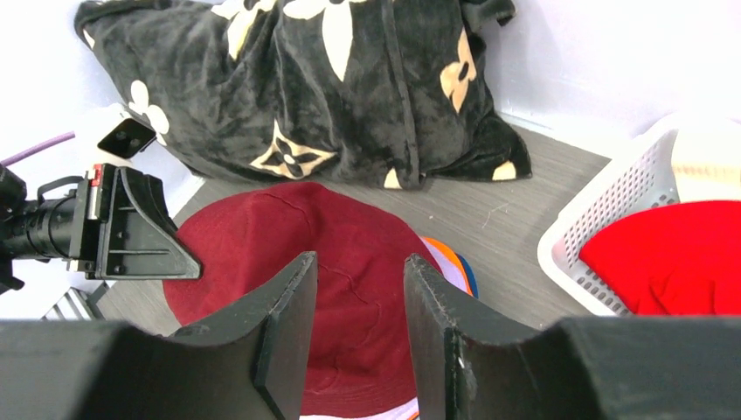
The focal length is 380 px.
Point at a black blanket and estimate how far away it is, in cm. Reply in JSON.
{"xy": [292, 89], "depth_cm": 49.6}
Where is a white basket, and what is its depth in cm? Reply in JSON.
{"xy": [631, 187], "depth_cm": 45.3}
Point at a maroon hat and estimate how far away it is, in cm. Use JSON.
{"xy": [248, 234], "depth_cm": 24.1}
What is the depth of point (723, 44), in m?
0.372
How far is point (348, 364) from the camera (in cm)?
24.0
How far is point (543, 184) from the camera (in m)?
0.557
